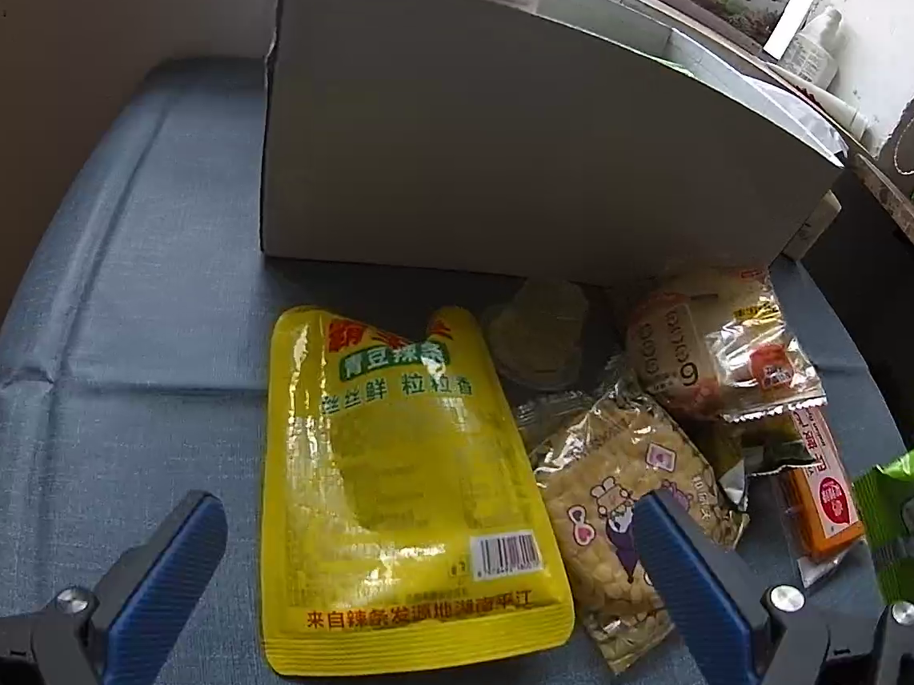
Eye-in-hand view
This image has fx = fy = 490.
**Is the gripper opening of 0.062 m wide enough to fit around the yellow snack pouch?**
nope

**Vertically in the image, from the white cardboard box at 439,128 to the yellow snack pouch: up or down?**
down

